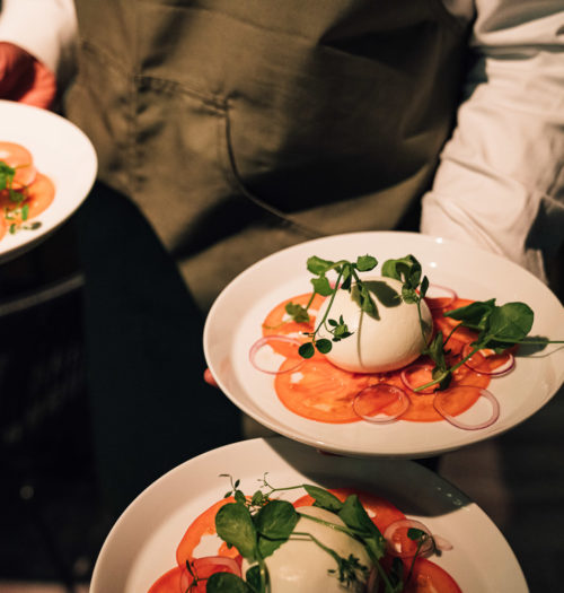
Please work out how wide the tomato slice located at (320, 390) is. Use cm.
5.5 cm
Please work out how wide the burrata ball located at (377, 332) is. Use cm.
7.9 cm
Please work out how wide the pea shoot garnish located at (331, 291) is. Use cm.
5.1 cm
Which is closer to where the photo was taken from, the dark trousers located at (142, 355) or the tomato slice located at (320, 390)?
The tomato slice
